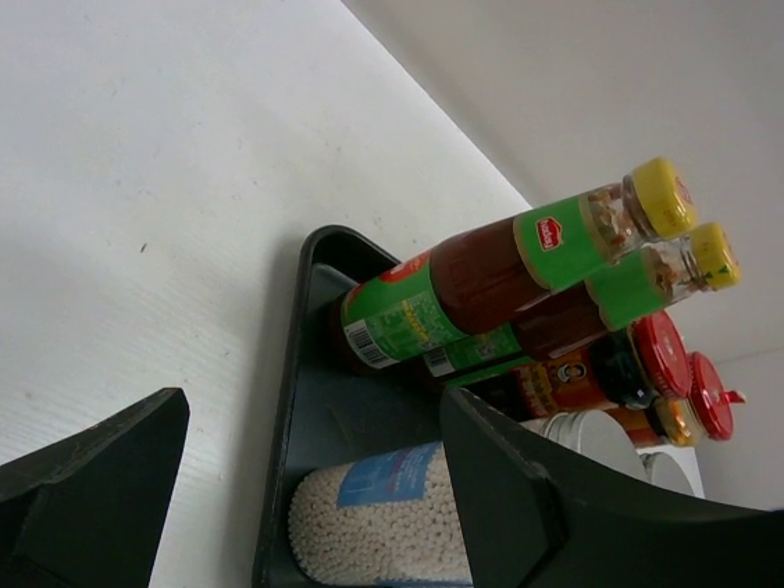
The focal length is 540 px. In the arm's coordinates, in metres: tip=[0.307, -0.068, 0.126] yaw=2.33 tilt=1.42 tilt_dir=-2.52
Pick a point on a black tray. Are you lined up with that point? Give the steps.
Black tray: pixel (337, 416)
Spot straight below the gripper: (130, 474)
Gap right in the image ≈ 0.114 m
Gap up in the image ≈ 0.052 m
Image right, in the arm's axes = (cos(yaw), sin(yaw)) = (cos(2.33), sin(2.33)) = (-0.688, 0.725)
Image up, in the arm's axes = (-sin(yaw), cos(yaw)) = (-0.725, -0.688)
Move = gap right × image right + gap up × image up = 0.114 × (-0.688, 0.725) + 0.052 × (-0.725, -0.688) = (-0.116, 0.047) m
New position = tip + move = (0.307, -0.068) + (-0.116, 0.047) = (0.191, -0.021) m
Distance to move = √((-0.116)² + 0.047²) = 0.125 m
Lined up (within 0.02 m)? 0.125 ≥ 0.02, so no
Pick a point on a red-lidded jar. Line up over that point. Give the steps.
Red-lidded jar: pixel (637, 366)
Spot straight below the gripper: (130, 474)
Gap right in the image ≈ 0.250 m
Gap up in the image ≈ 0.084 m
Image right, in the arm's axes = (cos(yaw), sin(yaw)) = (cos(2.33), sin(2.33)) = (-0.688, 0.725)
Image up, in the arm's axes = (-sin(yaw), cos(yaw)) = (-0.725, -0.688)
Move = gap right × image right + gap up × image up = 0.250 × (-0.688, 0.725) + 0.084 × (-0.725, -0.688) = (-0.233, 0.123) m
New position = tip + move = (0.307, -0.068) + (-0.233, 0.123) = (0.074, 0.055) m
Distance to move = √((-0.233)² + 0.123²) = 0.263 m
Lined up before the move (within 0.02 m)? 0.263 ≥ 0.02, so no
